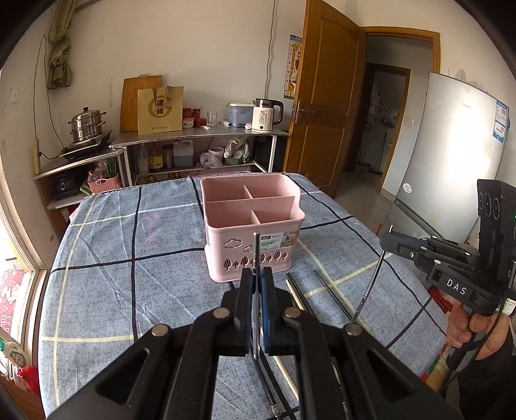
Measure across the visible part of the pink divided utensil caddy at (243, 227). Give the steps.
Physical size ≈ 14.0 cm
Edges: (205, 230), (302, 223)
Size in the image = √((302 - 205)² + (230 - 223)²) = 97 px
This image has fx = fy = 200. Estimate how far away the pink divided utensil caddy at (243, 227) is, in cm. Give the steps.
Distance from the camera = focal length · physical size / size in the image = 200 · 14.0 / 97 = 28.9 cm
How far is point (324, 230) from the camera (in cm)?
45.1
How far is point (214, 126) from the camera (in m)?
1.37
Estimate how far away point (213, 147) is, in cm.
157.4
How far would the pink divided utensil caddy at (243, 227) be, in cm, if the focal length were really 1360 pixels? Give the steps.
Distance from the camera = focal length · physical size / size in the image = 1360 · 14.0 / 97 = 196.3 cm
